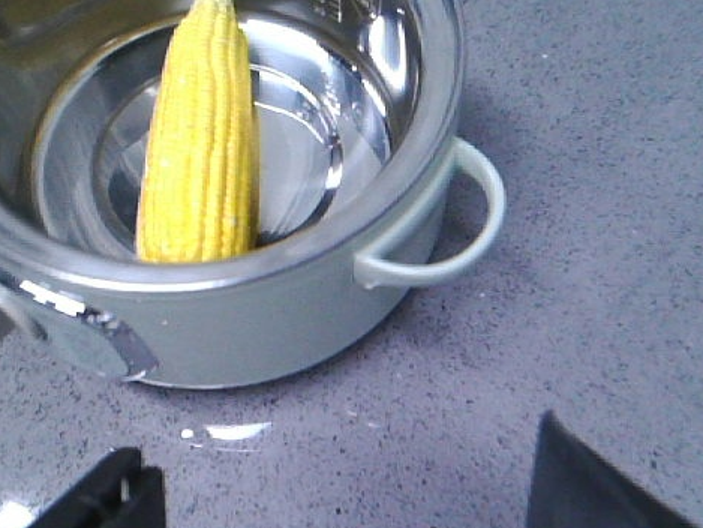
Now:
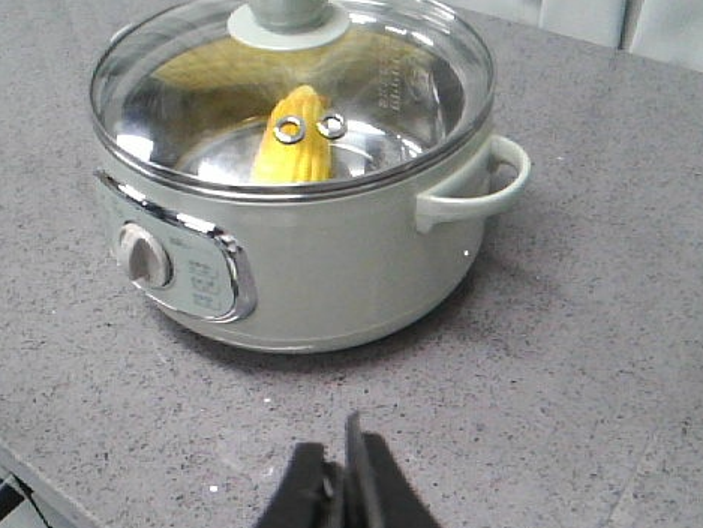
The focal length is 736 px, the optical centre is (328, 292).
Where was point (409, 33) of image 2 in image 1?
out of view
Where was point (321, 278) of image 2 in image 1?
[237, 345]
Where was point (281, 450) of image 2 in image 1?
[204, 503]
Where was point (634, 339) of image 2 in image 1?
[610, 339]
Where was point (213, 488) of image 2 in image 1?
out of view
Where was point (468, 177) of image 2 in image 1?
[423, 218]
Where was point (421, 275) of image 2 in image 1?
[364, 311]
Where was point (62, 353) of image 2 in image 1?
out of view
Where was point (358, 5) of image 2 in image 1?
out of view
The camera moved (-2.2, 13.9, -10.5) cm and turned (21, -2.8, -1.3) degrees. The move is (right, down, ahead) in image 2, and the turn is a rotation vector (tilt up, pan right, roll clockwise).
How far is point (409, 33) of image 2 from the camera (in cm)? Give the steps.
Match in image 1: out of view, so can't triangulate
Depth: about 48.8 cm
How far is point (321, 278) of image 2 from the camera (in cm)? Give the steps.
Match in image 1: (237, 345)
Lens distortion: small
With the camera's turn undone = (237, 345) rotated by (-21, 2.8, 1.3) degrees = (262, 634)
Parallax in y = 634 - 278 = 356 px
Pixels from centre = 634 - 292 = 342 px
Depth = (focal length * move down - pixels from centre * move ahead) / parallax = (736 * 13.9 - 342 * (-10.5)) / 356 = (10230.4 - (-3591)) / 356 = 13821.4 / 356 = 38.8 cm
